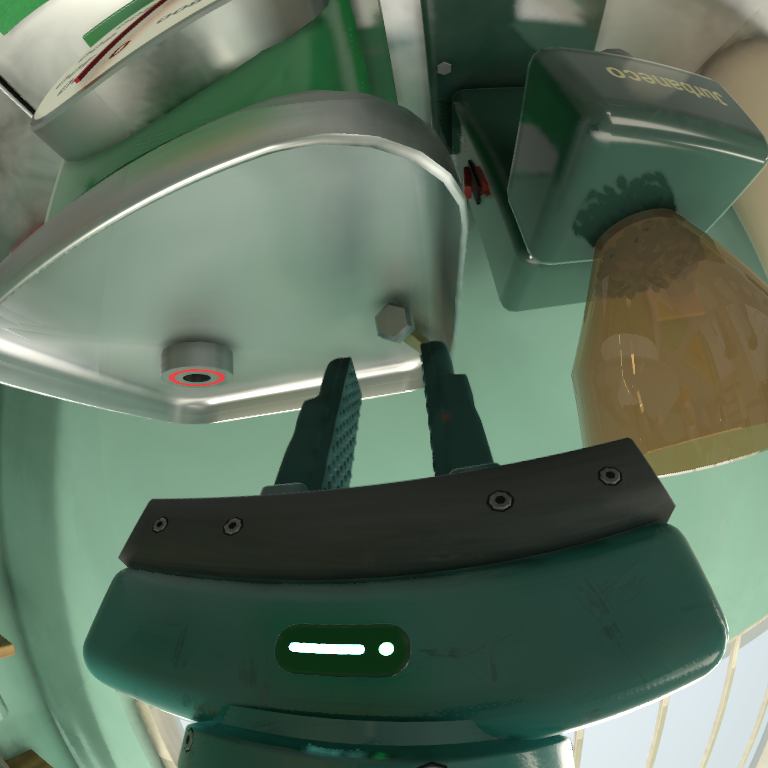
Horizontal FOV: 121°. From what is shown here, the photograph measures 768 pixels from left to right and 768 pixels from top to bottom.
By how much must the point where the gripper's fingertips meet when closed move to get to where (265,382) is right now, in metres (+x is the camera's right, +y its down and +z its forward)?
(-0.078, 0.005, 0.072)

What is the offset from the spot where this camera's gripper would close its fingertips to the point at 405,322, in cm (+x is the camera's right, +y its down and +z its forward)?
(0.5, -1.7, -2.0)

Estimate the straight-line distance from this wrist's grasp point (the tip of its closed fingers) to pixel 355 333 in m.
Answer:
0.028

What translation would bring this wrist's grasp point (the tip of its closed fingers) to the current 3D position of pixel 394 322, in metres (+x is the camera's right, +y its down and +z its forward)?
(0.001, -0.017, -0.018)

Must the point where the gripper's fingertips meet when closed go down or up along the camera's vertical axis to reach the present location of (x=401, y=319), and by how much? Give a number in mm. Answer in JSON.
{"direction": "up", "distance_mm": 18}

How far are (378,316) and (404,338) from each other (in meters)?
0.013

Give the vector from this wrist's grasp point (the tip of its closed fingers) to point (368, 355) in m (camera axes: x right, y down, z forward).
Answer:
(-0.011, -0.010, 0.049)

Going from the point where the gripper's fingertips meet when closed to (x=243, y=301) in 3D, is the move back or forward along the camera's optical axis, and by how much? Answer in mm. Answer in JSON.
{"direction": "back", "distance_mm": 32}

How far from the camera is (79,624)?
337 millimetres

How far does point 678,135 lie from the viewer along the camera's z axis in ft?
0.259

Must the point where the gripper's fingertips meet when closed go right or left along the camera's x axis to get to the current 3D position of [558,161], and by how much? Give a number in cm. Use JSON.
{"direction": "right", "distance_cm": 6.5}

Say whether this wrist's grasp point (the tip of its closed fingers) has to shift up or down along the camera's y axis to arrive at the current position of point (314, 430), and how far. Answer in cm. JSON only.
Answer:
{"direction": "down", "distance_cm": 2.0}

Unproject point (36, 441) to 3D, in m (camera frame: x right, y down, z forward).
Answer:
(-0.598, 0.099, 0.416)

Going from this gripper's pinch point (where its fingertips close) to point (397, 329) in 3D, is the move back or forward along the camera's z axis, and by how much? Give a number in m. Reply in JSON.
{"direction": "back", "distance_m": 0.019}

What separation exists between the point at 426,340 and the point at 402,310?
0.125 ft

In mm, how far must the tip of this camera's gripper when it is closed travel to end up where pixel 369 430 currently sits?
195

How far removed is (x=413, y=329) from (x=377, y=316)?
0.015m

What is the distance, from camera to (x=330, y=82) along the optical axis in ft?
0.310

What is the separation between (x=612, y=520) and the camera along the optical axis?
47mm

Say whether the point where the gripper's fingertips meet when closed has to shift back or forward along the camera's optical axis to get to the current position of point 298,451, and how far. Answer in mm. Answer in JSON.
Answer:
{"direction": "back", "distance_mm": 52}
